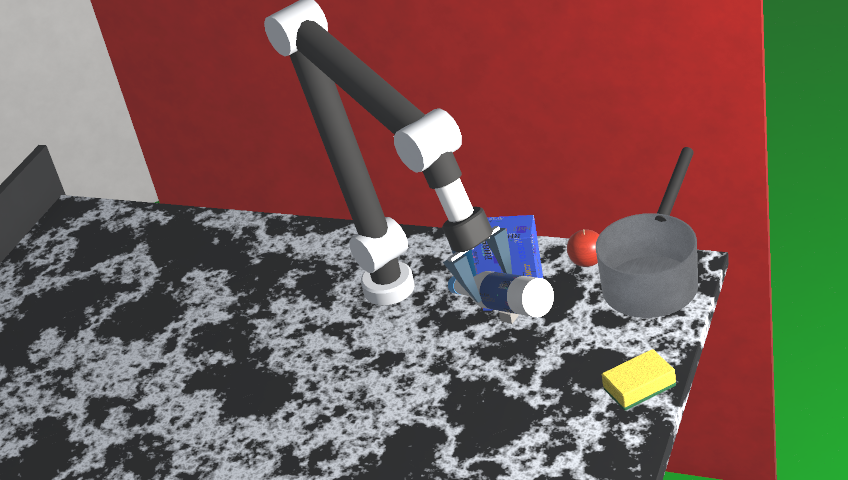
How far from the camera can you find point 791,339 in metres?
3.676

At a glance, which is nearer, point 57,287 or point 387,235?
point 387,235

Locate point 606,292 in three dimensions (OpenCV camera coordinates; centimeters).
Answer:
(31.1, 9.0, 243.4)

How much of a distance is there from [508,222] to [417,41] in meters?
0.596

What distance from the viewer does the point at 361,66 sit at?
225.1 cm

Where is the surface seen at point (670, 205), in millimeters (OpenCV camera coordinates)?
(429, -60, 2486)

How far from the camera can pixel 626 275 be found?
2.360 meters

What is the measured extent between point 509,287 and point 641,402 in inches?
11.22

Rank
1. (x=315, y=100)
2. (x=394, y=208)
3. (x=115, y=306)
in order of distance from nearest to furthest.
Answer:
1. (x=315, y=100)
2. (x=115, y=306)
3. (x=394, y=208)

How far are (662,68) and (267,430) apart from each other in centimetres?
102.0

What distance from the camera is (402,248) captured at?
8.249 feet

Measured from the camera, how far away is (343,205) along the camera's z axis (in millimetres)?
3218

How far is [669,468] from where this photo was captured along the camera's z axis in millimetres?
3378

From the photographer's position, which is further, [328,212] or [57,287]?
[328,212]

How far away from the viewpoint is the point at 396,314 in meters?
2.525

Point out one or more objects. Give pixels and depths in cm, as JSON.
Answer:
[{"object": "pot", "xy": [650, 254], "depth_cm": 252.6}]

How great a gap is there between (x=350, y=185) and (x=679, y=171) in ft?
1.921

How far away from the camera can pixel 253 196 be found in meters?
3.300
